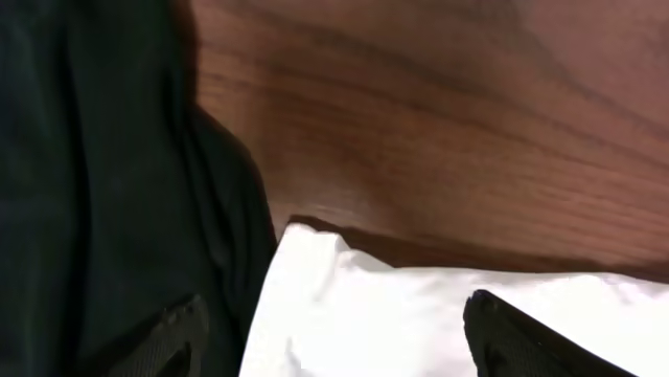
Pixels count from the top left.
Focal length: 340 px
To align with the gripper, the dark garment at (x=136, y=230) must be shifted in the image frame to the right.
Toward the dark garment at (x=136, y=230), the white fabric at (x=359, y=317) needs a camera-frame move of 104 mm to the left, 44 mm up and 12 mm back.
